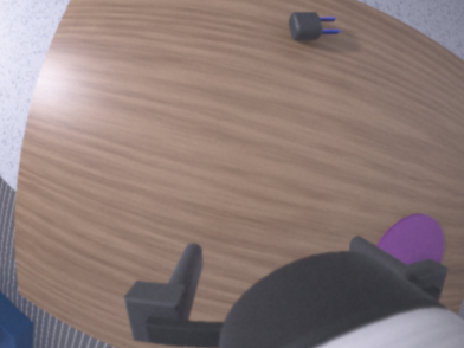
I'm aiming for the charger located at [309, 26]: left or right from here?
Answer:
Right
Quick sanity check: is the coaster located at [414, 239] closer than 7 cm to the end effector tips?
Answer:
No
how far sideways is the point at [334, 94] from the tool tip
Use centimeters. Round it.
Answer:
Right: 6 cm
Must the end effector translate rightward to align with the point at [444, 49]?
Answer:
Yes
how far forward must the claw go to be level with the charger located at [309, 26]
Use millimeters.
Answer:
24 mm
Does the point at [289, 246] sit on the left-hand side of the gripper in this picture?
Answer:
No
